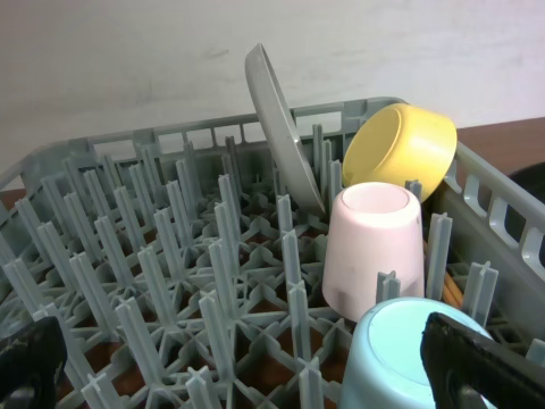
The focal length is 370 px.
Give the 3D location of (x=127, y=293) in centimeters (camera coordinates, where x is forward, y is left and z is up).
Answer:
(33.7, 13.7, -8.4)

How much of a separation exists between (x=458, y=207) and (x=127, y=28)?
1.603 feet

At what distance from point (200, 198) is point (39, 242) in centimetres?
19.6

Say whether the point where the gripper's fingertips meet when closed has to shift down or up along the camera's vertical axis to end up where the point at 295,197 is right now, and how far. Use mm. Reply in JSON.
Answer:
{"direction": "up", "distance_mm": 41}

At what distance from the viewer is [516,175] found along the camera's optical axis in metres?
0.441

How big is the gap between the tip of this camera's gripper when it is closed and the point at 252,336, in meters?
0.205

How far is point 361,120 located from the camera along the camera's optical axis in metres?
0.493

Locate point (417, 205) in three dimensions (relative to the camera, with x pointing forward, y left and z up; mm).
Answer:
(249, -94, 0)

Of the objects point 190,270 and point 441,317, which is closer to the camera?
point 441,317

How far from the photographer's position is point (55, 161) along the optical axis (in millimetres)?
491

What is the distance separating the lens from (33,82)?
54.1 cm

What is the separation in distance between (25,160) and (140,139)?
0.146 meters

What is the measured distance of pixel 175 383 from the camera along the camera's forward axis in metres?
0.254

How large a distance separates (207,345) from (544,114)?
65.9 cm

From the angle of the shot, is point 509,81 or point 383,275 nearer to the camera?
point 383,275

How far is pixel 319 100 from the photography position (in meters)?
0.592

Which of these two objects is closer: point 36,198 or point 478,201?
point 478,201

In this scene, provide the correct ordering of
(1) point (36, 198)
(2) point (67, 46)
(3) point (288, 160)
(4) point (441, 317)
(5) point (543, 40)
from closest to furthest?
(4) point (441, 317), (3) point (288, 160), (1) point (36, 198), (2) point (67, 46), (5) point (543, 40)

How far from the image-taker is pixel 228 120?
487 millimetres

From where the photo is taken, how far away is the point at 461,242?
33.7cm

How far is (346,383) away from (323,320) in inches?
4.65

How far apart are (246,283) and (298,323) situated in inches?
4.55

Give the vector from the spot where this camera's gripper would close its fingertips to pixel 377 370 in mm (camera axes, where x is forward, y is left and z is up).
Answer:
(55, -49, -32)

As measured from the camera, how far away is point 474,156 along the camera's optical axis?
31.7 cm

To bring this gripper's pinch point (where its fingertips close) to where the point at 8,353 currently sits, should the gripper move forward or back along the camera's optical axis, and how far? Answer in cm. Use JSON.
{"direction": "back", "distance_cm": 2.5}

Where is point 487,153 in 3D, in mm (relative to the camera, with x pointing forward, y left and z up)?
(541, -303, 72)

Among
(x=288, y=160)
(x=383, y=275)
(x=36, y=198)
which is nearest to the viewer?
(x=383, y=275)
